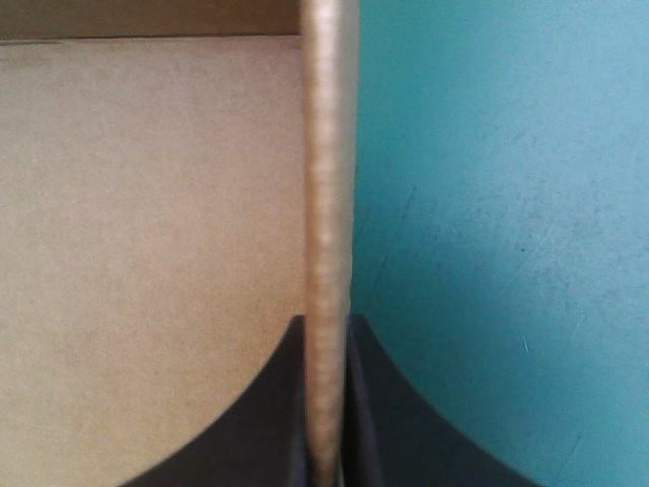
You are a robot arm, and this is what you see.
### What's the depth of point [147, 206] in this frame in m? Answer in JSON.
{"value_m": 0.17}

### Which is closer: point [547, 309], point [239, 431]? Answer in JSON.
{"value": "point [239, 431]"}

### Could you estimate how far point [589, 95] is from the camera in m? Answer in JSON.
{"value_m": 0.31}

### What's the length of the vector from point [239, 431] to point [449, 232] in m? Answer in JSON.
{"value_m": 0.28}

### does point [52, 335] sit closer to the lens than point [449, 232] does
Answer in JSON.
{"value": true}

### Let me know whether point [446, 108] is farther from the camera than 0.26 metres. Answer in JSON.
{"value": true}

